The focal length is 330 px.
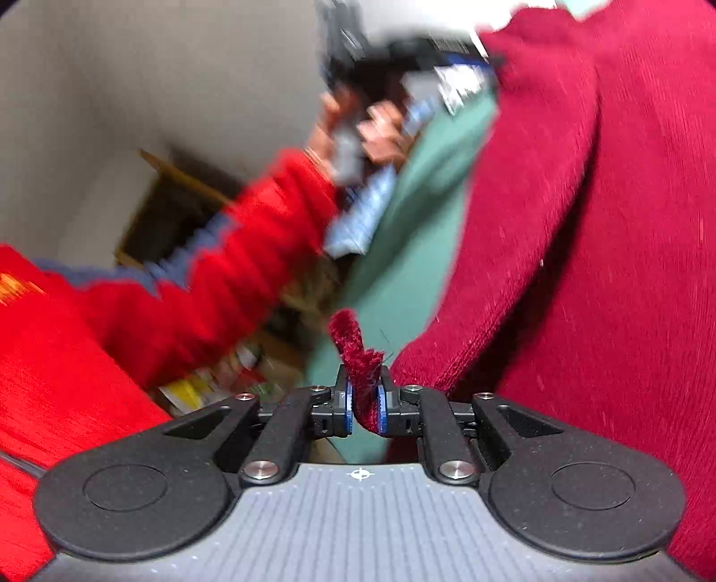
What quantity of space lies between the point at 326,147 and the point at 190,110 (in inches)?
54.43

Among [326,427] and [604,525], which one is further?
[326,427]

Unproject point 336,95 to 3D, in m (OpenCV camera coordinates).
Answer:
(-0.023, -0.179, 0.257)

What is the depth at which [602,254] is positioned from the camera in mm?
136

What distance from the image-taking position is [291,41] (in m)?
0.713

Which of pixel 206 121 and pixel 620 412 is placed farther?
pixel 206 121

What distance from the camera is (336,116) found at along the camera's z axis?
0.876 ft

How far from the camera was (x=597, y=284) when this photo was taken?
134mm

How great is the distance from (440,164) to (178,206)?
2603 millimetres

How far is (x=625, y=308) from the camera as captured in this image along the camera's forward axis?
11.4 centimetres

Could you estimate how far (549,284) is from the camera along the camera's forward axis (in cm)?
16.2

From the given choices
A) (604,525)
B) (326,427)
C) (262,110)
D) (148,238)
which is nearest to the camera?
(604,525)

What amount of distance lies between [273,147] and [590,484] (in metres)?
1.514

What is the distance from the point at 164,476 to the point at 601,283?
179 mm

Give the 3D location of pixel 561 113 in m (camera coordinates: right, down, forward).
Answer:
(0.154, -0.143, 0.197)

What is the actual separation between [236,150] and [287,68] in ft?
2.442

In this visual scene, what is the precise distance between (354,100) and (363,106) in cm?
1.1

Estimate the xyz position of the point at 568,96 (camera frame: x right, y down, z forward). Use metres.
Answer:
(0.164, -0.160, 0.192)

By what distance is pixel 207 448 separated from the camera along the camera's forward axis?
0.061 metres

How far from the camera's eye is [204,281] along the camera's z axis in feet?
1.066

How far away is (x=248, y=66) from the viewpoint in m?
0.860

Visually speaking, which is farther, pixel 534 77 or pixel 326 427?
pixel 534 77

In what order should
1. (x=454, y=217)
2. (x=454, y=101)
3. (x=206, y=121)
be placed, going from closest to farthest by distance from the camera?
1. (x=454, y=217)
2. (x=454, y=101)
3. (x=206, y=121)
